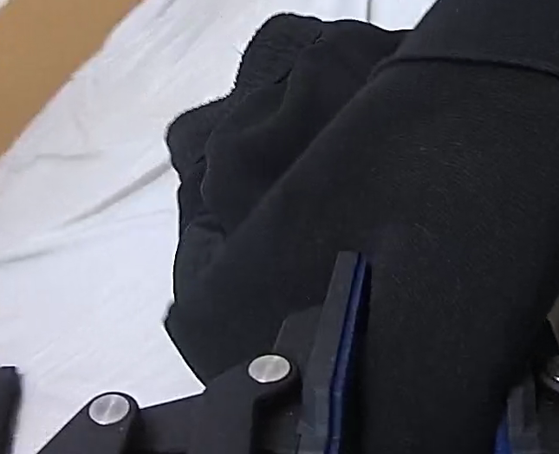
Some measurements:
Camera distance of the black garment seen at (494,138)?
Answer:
9 cm.
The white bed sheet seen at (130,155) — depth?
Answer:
56 cm.
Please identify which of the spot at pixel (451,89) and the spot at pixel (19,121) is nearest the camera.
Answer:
The spot at pixel (451,89).
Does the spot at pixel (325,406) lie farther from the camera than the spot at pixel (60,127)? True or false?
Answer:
False.
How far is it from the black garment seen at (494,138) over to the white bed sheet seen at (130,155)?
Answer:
52 cm.
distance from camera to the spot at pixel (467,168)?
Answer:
9 cm.
